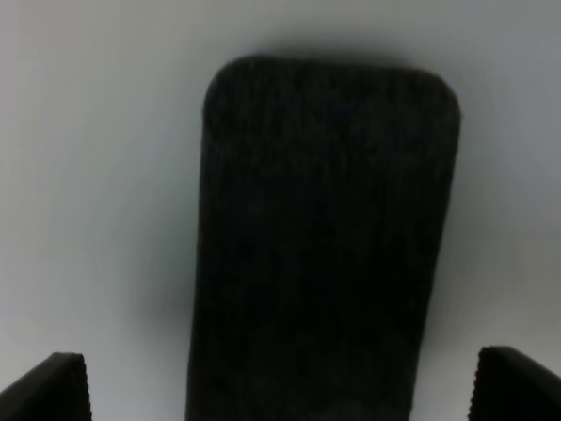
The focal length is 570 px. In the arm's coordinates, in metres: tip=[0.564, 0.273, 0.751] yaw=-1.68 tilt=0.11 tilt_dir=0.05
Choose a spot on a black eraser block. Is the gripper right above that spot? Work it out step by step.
Black eraser block: pixel (322, 254)
Going straight down, the gripper lands at: (280, 363)
Gap right in the picture ≈ 0.008 m
Gap up in the picture ≈ 0.025 m
Picture right, in the arm's axes = (cos(yaw), sin(yaw)) = (cos(-1.68), sin(-1.68)) = (-0.109, -0.994)
Picture up, in the arm's axes = (-sin(yaw), cos(yaw)) = (0.994, -0.109)
Move = gap right × picture right + gap up × picture up = 0.008 × (-0.109, -0.994) + 0.025 × (0.994, -0.109) = (0.024, -0.011) m
Target = tip + move = (0.564, 0.273) + (0.024, -0.011) = (0.588, 0.262) m
Length of the move = √(0.024² + (-0.011)²) = 0.026 m
Lined up (within 0.02 m)? 0.026 ≥ 0.02, so no
